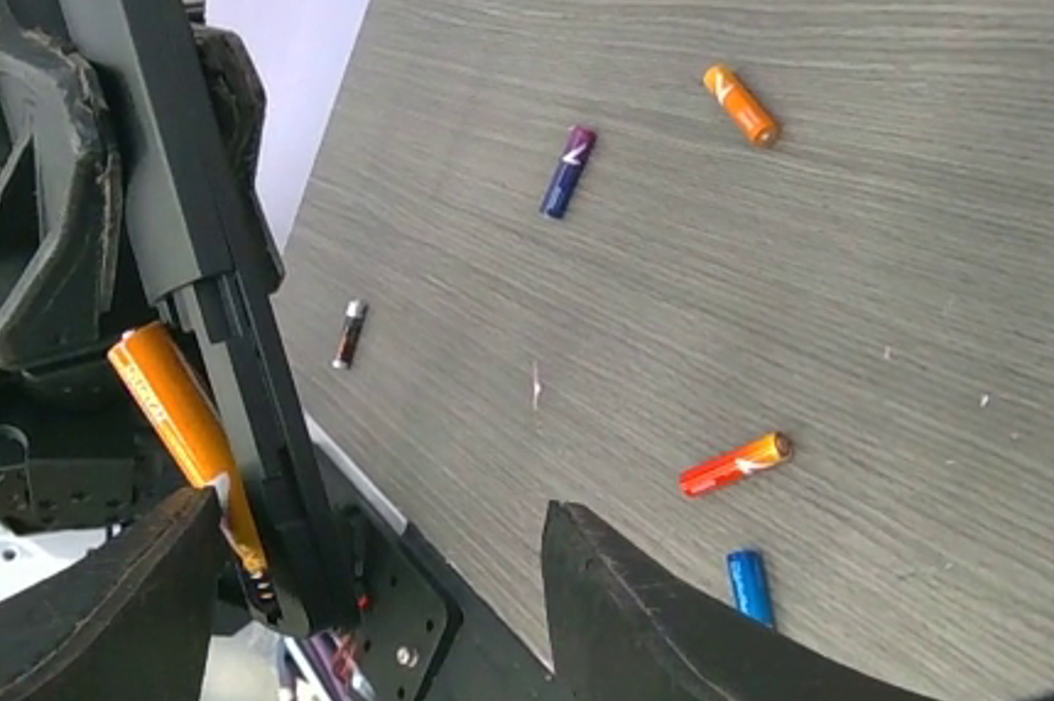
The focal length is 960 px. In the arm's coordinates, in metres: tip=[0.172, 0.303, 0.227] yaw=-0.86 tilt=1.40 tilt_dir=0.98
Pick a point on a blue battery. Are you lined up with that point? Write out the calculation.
Blue battery: at (748, 579)
Where the gripper would land if lowered vertically: (378, 516)
Offset right in the image: about -0.082 m, ignoring height (the point only appears right of the landing spot because of the viewpoint)
Offset up in the image: about 0.026 m, ignoring height (the point only appears below the landing spot because of the viewpoint)
Image right, in the arm's axes = (cos(yaw), sin(yaw)) = (cos(-0.86), sin(-0.86)) = (0.652, -0.758)
Image up, in the arm's axes = (-sin(yaw), cos(yaw)) = (0.758, 0.652)
Move = offset right * image right + offset up * image up = -0.082 * (0.652, -0.758) + 0.026 * (0.758, 0.652) = (-0.034, 0.079) m
Goal = tip + move = (0.172, 0.303) + (-0.034, 0.079) = (0.138, 0.382) m
Distance to move = sqrt((-0.034)^2 + 0.079^2) = 0.086 m
Lined up (within 0.02 m)? 0.086 >= 0.02, so no
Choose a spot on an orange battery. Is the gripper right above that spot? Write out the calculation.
Orange battery: at (721, 82)
Where the gripper would land if lowered vertically: (378, 516)
Offset right in the image: about -0.058 m, ignoring height (the point only appears right of the landing spot because of the viewpoint)
Offset up in the image: about 0.213 m
Image right, in the arm's axes = (cos(yaw), sin(yaw)) = (cos(-0.86), sin(-0.86)) = (0.652, -0.758)
Image up, in the arm's axes = (-sin(yaw), cos(yaw)) = (0.758, 0.652)
Move = offset right * image right + offset up * image up = -0.058 * (0.652, -0.758) + 0.213 * (0.758, 0.652) = (0.124, 0.183) m
Goal = tip + move = (0.172, 0.303) + (0.124, 0.183) = (0.296, 0.486) m
Distance to move = sqrt(0.124^2 + 0.183^2) = 0.221 m
Lined up (within 0.02 m)? 0.221 >= 0.02, so no
